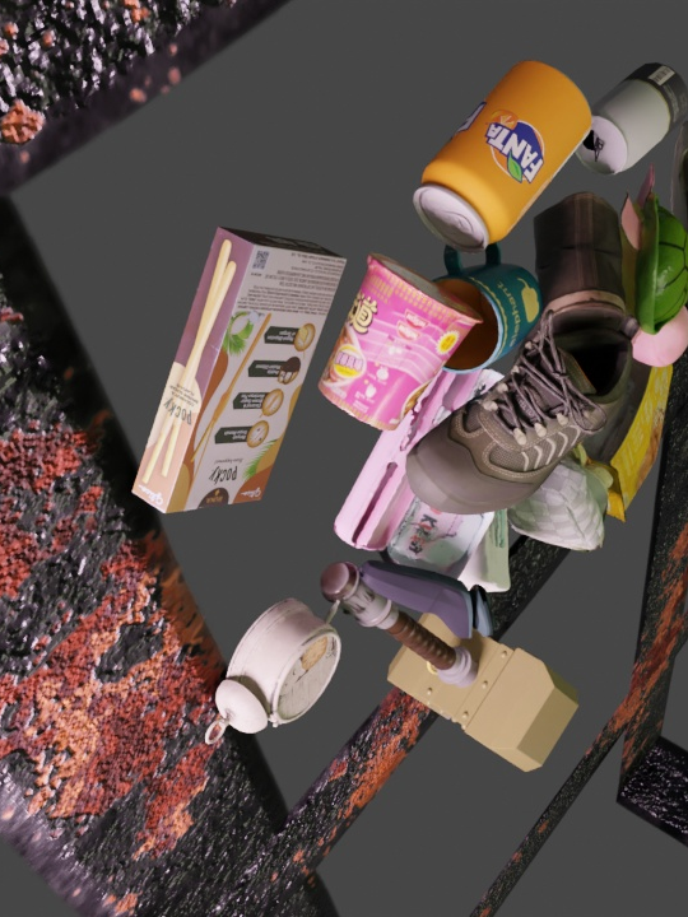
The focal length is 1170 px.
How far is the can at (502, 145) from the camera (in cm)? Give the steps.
Edges: (570, 79), (435, 236)
Actual size across the view ≈ 15.8 cm
Size in pixels = √((570 − 435)² + (236 − 79)²) = 207 px
Distance = focal length × actual size / size in pixels = 1170 × 15.8 / 207 = 89.3 cm
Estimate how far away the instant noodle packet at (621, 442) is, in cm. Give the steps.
Edges: (672, 370), (603, 507)
Actual size across the view ≈ 19.1 cm
Size in pixels = √((672 − 603)² + (507 − 370)²) = 153 px
Distance = focal length × actual size / size in pixels = 1170 × 19.1 / 153 = 146.1 cm
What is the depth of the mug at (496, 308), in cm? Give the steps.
Edges: (488, 246), (487, 368)
Actual size across the view ≈ 10.2 cm
Size in pixels = √((488 − 487)² + (368 − 246)²) = 122 px
Distance = focal length × actual size / size in pixels = 1170 × 10.2 / 122 = 97.8 cm
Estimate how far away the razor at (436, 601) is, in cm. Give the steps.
Edges: (359, 572), (493, 620)
Actual size across the view ≈ 12.8 cm
Size in pixels = √((493 − 359)² + (620 − 572)²) = 142 px
Distance = focal length × actual size / size in pixels = 1170 × 12.8 / 142 = 105.5 cm
